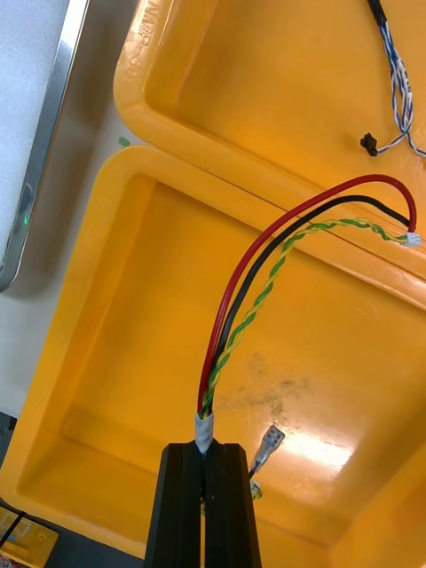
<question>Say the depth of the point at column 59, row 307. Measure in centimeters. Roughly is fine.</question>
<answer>21 cm.</answer>
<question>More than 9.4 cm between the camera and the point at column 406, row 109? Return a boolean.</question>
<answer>True</answer>
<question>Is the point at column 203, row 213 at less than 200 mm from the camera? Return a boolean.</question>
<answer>False</answer>
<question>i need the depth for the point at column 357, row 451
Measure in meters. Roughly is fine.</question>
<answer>0.31 m.</answer>
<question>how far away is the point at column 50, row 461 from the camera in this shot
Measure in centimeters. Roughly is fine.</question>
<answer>31 cm.</answer>
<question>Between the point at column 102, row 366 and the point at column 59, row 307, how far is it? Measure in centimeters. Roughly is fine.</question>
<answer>11 cm.</answer>
